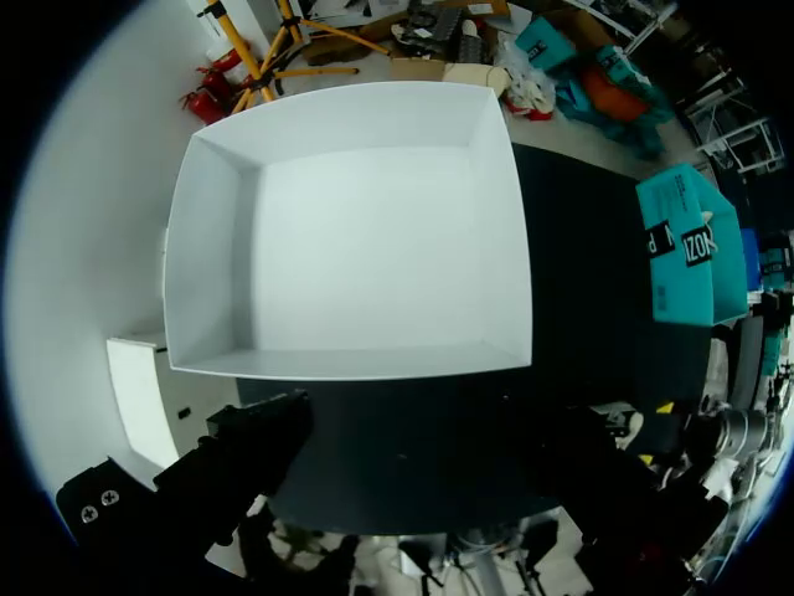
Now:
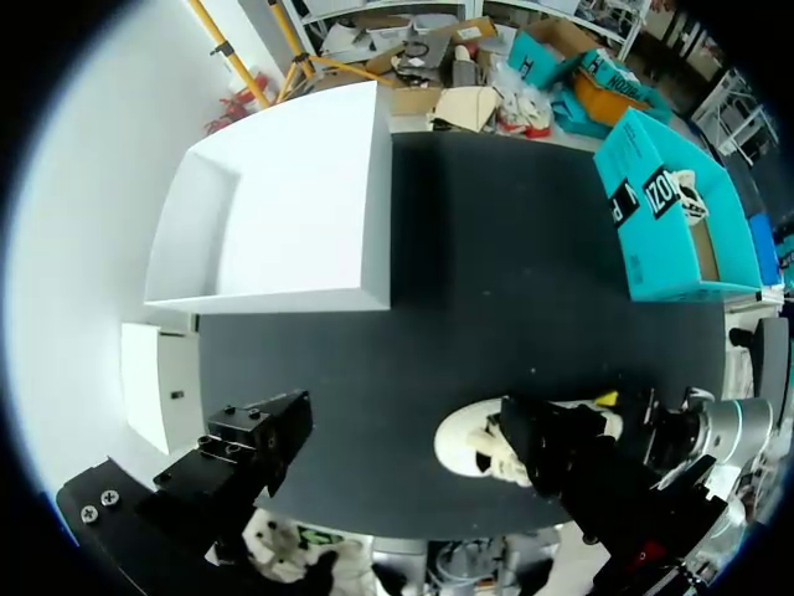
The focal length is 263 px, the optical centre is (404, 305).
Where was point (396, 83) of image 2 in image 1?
[394, 52]
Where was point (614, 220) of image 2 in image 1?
[648, 251]
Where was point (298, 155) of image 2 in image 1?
[349, 147]
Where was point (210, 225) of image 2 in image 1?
[228, 233]
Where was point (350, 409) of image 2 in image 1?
[442, 436]
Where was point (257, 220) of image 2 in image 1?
[302, 230]
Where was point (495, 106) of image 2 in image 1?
[505, 87]
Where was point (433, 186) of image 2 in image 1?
hidden
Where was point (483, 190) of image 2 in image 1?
[558, 219]
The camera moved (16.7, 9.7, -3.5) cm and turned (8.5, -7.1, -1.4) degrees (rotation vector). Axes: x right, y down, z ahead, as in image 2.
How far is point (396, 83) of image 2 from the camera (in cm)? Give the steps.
In image 1: (394, 52)
Lens distortion: too large to triangulate
Estimated depth ~ 119.8 cm
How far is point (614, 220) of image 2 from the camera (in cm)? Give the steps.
In image 1: (648, 251)
Lens distortion: too large to triangulate
Estimated depth ~ 33.1 cm
